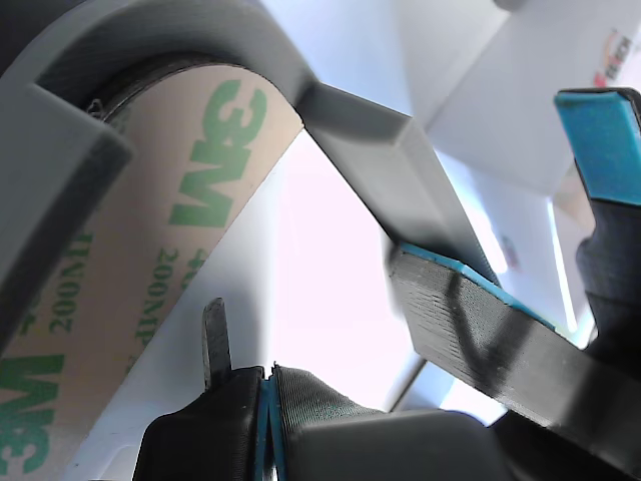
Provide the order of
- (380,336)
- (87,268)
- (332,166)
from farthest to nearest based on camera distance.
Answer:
(380,336), (332,166), (87,268)

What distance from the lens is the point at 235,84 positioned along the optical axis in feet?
0.321

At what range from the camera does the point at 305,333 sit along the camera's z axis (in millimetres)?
143

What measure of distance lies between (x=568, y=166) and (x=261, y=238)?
8.61 inches

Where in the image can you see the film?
[170,230]

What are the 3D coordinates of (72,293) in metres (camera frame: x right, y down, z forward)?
(-0.036, 0.005, 0.091)

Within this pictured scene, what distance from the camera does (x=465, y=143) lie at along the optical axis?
32.1 centimetres

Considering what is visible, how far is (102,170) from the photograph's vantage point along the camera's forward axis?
0.228ft

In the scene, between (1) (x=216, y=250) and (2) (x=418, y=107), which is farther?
(2) (x=418, y=107)

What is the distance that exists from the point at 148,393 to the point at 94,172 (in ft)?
0.184

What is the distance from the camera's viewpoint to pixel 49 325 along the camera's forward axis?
0.090m

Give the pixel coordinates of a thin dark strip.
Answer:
(213, 341)

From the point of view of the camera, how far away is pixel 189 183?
0.328 ft

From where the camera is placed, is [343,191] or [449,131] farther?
[449,131]

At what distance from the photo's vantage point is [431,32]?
0.300m

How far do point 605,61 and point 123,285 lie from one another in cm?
29.1

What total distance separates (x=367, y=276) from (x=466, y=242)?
23 mm

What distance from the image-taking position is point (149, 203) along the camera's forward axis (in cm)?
9.5

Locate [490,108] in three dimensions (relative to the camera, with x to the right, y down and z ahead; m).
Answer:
(0.078, -0.073, 0.324)
